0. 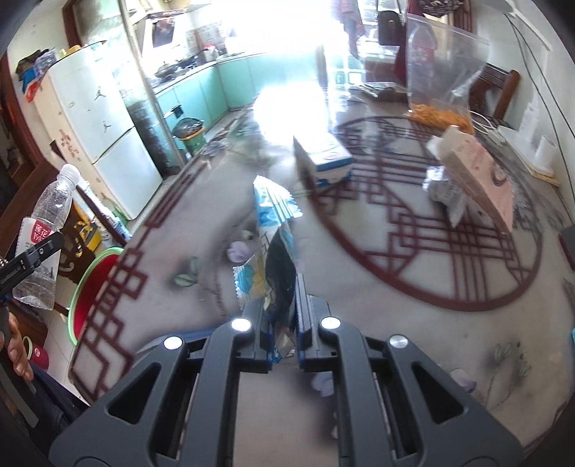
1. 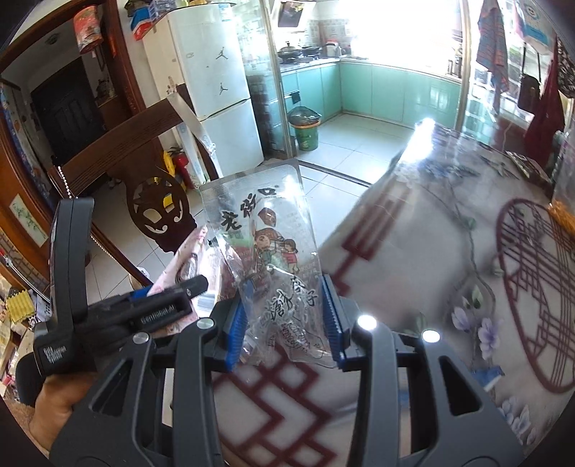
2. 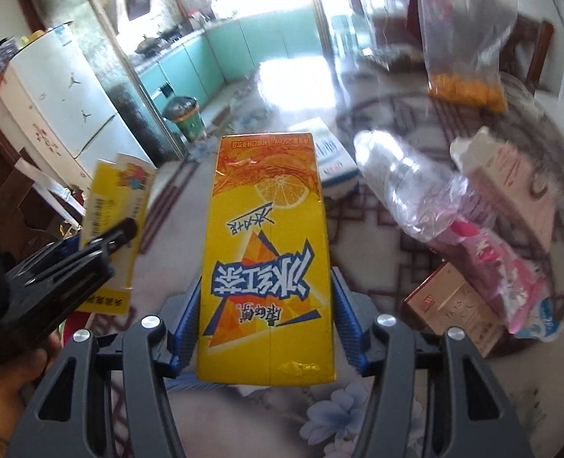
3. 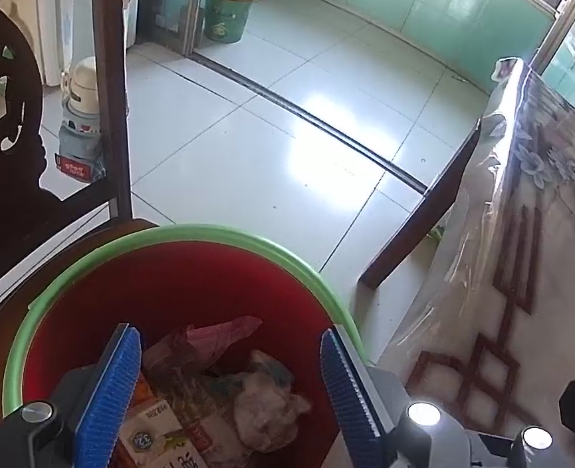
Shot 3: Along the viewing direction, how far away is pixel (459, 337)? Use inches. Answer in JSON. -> {"value_in": 9.0}
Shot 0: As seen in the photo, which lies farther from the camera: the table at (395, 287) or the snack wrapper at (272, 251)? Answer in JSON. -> {"value": "table"}
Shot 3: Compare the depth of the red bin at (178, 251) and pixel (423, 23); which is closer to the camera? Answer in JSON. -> {"value": "red bin at (178, 251)"}
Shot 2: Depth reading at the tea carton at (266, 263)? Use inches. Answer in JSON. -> {"value_in": 4.1}
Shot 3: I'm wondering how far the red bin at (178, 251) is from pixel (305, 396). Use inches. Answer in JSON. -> {"value_in": 6.4}
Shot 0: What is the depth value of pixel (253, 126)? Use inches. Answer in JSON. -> {"value_in": 17.6}
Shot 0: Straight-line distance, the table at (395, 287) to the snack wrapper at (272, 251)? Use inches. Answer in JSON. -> {"value_in": 6.0}
